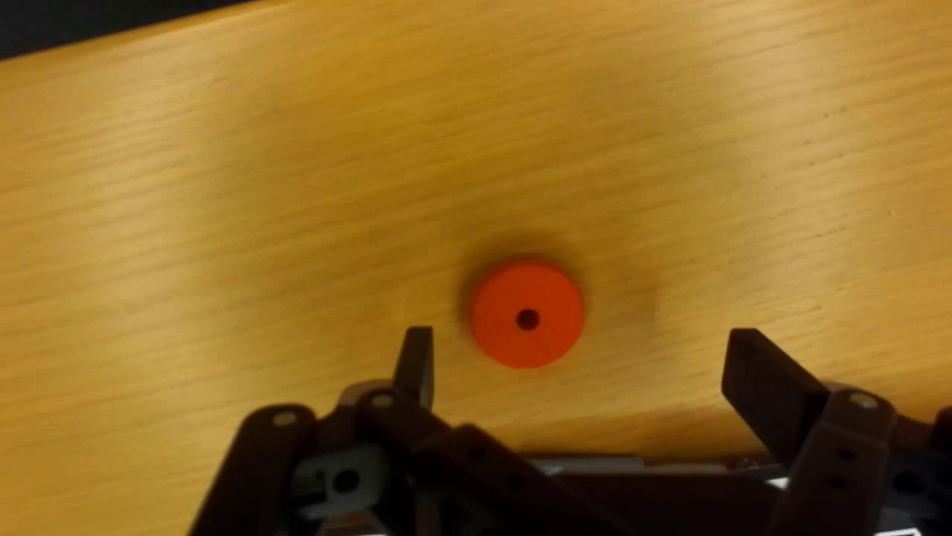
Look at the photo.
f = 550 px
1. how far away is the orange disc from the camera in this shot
Maybe 17.4 centimetres.
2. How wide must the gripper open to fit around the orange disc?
It measures about 3.5 centimetres.
